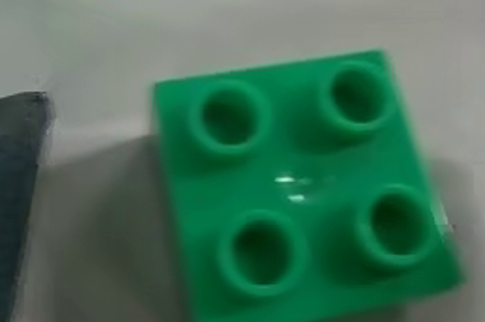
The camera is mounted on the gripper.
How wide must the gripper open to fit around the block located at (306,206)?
32 millimeters
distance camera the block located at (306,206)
89 millimeters
